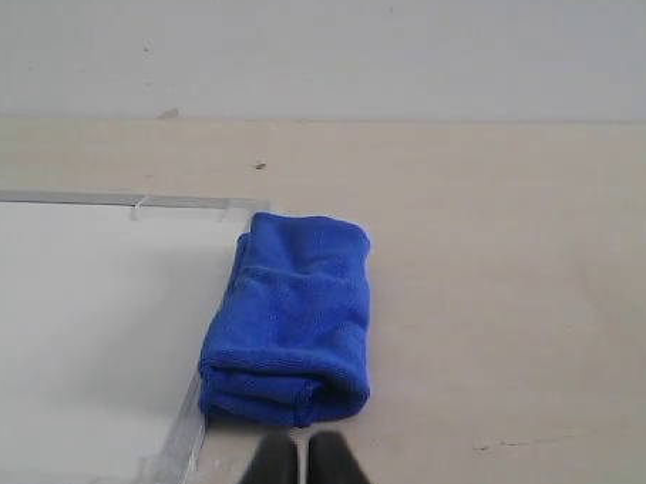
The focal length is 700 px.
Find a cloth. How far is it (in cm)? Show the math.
Location: (289, 322)
Endpoints: (214, 315), (368, 326)
Apparent size = √((368 − 214)² + (326 − 315)²) = 154 px
Real size ≈ 9.0 cm
Depth = focal length × real size / apparent size = 700 × 9.0 / 154 = 40.9 cm
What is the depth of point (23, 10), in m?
0.635
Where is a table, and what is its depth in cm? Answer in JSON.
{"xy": [568, 266], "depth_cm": 46.0}
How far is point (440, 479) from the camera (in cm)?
32.9
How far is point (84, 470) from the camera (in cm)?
33.5
